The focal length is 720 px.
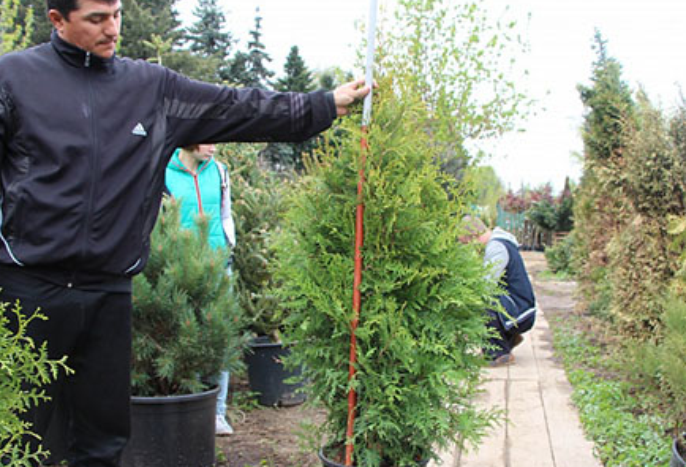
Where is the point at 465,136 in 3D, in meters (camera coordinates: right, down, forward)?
(2.76, -2.16, 16.14)

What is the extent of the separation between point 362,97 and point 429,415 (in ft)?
4.28

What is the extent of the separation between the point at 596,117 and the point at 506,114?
686 cm

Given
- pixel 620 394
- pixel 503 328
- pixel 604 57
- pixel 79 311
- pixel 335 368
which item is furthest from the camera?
pixel 604 57

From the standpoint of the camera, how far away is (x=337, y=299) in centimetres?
289

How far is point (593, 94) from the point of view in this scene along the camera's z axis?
1021cm

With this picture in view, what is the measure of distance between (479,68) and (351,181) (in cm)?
1359

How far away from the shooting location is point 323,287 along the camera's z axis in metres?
2.95

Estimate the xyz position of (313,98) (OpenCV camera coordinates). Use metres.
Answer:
(-0.12, -0.53, 2.87)

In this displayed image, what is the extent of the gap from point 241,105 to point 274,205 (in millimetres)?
2926

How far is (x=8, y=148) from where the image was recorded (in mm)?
2455

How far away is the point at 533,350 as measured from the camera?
7.45m

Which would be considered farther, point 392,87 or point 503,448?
point 503,448

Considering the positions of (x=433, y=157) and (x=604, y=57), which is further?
(x=604, y=57)

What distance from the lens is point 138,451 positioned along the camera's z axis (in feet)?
12.4

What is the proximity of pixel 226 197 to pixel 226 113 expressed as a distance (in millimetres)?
1937

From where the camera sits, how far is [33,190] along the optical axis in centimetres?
241

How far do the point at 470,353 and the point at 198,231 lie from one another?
1909 mm

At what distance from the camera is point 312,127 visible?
2857mm

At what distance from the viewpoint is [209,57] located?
98.4 feet

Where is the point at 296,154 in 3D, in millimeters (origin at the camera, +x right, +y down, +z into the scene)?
(-1632, -2769, 25348)

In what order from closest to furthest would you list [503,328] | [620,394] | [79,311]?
[79,311], [620,394], [503,328]

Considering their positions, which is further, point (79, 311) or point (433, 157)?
point (433, 157)
